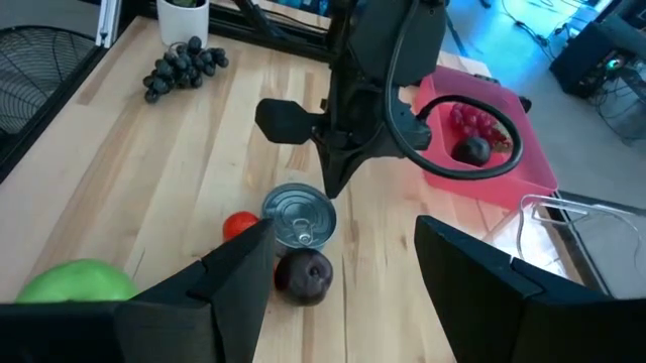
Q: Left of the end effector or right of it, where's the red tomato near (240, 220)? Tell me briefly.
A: Left, no doubt.
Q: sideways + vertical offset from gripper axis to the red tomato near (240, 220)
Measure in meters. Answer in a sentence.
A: Move 0.095 m left and 0.106 m down.
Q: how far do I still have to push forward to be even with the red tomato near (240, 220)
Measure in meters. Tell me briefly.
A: Looks like 0.210 m.
